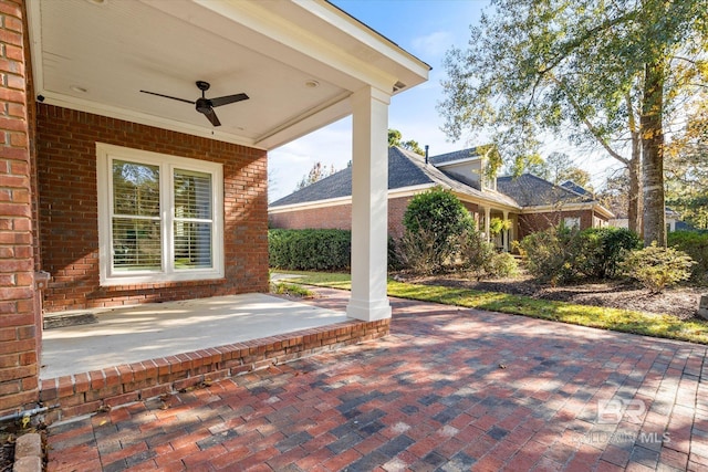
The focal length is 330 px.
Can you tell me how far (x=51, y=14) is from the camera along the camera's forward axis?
273 centimetres

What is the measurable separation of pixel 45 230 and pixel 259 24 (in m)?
3.96

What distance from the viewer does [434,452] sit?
1936 millimetres

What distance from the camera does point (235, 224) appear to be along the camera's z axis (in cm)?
598

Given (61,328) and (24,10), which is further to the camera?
(61,328)

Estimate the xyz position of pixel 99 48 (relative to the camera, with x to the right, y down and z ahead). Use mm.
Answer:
(-2501, -1845, 3201)

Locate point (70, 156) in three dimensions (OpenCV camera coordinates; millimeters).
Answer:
(-3879, -1089, 4461)

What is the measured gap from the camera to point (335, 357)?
346 cm

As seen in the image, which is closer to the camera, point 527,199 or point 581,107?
point 581,107

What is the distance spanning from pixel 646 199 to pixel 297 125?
851 cm

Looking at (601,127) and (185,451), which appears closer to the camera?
(185,451)

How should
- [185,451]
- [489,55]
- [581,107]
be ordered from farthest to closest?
[489,55] → [581,107] → [185,451]

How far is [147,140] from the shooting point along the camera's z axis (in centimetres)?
507

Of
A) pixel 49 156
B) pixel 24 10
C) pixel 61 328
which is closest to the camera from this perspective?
pixel 24 10

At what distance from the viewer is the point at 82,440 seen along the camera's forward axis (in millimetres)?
1997

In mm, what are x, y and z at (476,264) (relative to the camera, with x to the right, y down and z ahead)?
(3486, 820, 9305)

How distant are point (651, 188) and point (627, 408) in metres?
7.73

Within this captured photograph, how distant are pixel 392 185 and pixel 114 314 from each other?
11.4 meters

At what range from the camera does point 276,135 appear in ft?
18.5

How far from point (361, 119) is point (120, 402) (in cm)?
356

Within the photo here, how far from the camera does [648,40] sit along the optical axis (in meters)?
4.70

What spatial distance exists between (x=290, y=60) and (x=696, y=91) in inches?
365

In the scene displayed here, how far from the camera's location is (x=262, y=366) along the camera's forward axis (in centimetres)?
313
